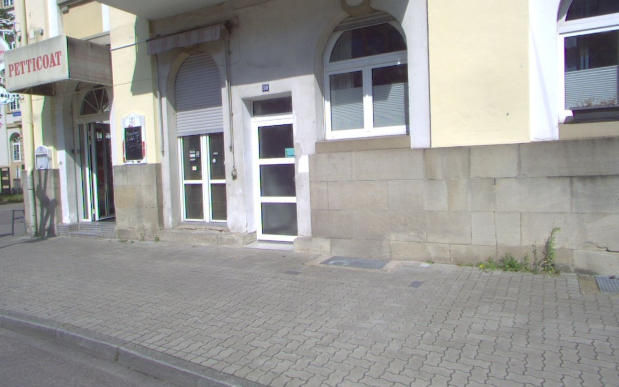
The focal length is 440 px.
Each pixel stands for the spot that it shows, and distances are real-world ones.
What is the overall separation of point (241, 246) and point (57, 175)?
5.43 metres

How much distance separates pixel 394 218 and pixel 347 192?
0.78 meters

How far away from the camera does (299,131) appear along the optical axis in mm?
7028

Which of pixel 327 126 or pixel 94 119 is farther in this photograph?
pixel 94 119

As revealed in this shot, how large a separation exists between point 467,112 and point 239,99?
12.4 feet

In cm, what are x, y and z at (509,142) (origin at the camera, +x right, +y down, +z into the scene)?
(251, -62, 554)

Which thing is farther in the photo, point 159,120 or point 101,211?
point 101,211

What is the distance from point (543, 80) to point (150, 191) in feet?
22.4

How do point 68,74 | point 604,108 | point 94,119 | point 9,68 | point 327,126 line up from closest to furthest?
point 604,108
point 327,126
point 68,74
point 9,68
point 94,119

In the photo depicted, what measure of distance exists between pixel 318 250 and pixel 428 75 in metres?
2.94

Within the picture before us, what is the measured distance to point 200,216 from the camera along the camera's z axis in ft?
27.9

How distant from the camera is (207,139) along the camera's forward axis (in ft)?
27.1

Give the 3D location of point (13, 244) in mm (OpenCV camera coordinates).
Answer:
(-6162, 1029, 9104)

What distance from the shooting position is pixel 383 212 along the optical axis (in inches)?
247

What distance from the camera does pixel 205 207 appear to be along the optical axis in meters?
8.44

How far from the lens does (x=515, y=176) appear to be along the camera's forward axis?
5413 mm

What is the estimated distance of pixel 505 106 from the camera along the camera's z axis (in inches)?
217

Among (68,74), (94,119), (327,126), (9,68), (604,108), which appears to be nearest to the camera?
(604,108)

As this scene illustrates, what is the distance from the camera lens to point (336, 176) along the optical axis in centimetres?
656

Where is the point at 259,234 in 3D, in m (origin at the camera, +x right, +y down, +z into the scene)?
(-0.91, 0.70, 7.90)

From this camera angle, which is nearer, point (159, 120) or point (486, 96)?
point (486, 96)

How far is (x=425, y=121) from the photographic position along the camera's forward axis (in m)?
6.04

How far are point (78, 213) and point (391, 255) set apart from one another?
775 centimetres
